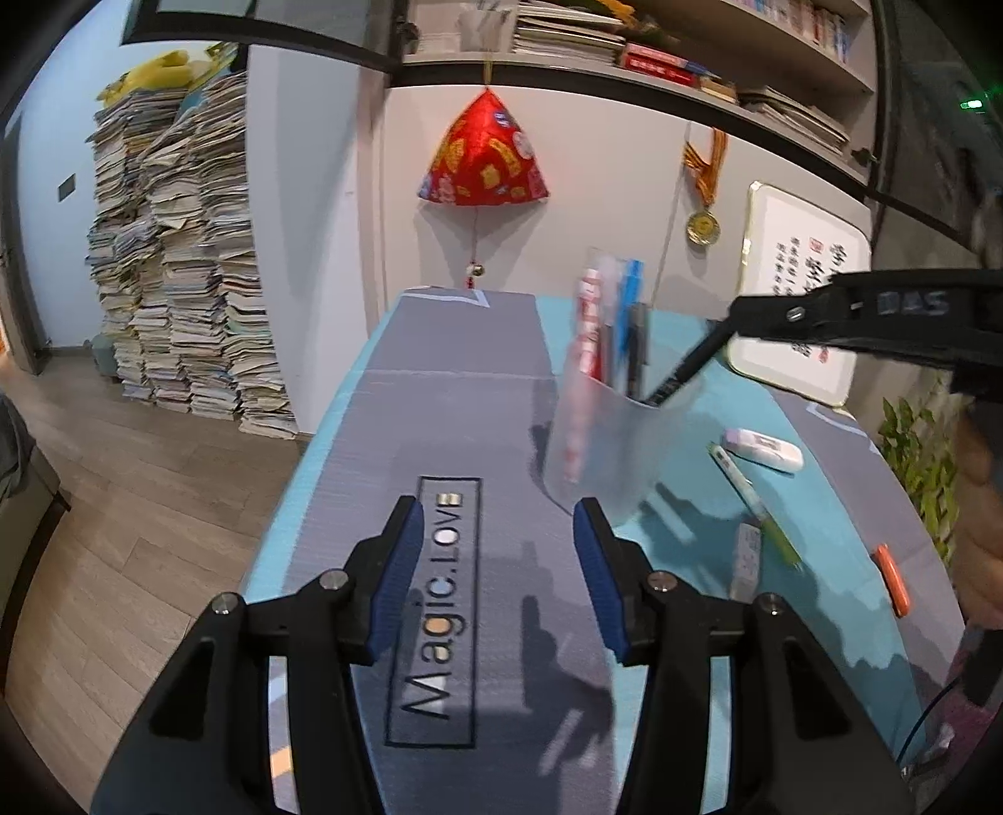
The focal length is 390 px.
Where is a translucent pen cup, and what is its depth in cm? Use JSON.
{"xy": [607, 445], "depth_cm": 18.4}
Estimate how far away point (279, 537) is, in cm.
18.8
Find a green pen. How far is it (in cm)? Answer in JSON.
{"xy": [719, 454], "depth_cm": 26.7}
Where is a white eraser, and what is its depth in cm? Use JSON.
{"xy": [750, 445], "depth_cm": 26.8}
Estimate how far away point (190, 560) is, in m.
0.611
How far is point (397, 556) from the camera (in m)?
0.091
